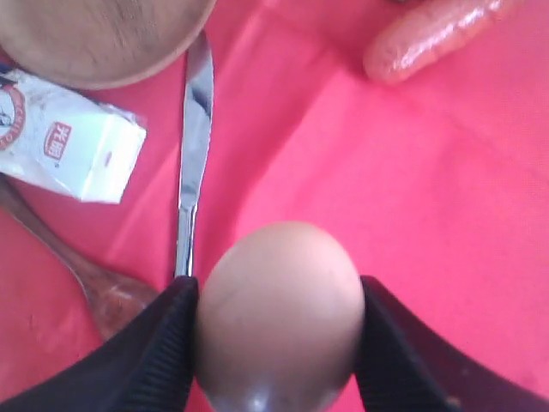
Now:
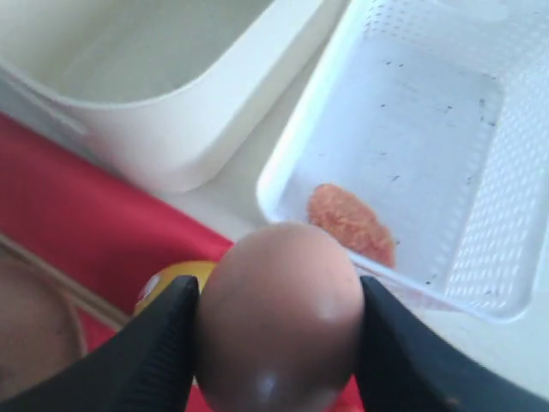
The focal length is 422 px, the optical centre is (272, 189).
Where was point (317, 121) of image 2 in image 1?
out of view
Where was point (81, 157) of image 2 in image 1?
out of view
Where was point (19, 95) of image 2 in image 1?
out of view
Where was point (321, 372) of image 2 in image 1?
moved
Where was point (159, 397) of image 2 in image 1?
on the gripper
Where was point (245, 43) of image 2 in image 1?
out of view
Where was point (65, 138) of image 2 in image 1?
out of view
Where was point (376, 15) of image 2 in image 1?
out of view
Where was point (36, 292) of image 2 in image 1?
out of view
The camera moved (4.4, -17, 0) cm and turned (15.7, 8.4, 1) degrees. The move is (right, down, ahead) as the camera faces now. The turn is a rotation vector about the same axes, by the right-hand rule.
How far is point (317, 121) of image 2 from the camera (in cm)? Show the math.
Same point in image 1: out of view, so can't triangulate
Depth ≈ 32.5 cm
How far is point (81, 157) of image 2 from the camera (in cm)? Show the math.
Same point in image 1: out of view, so can't triangulate
Depth ≈ 30.5 cm
